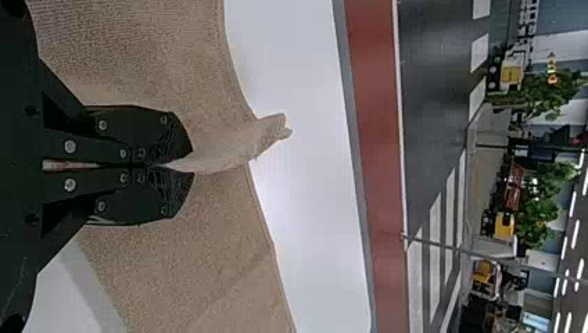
| viewer distance to point column 408, row 163 | 3.37 m. |
| closer one (point column 284, row 208, point column 495, row 279) | Point column 284, row 208. |
| camera-to-point column 291, row 312 distance | 0.44 m. |
| camera-nearest of point column 383, row 47 and point column 278, row 46 | Point column 278, row 46. |
| depth to point column 541, row 83 | 7.19 m. |
| 3D dist point column 495, row 279 to point column 541, row 83 | 4.94 m. |
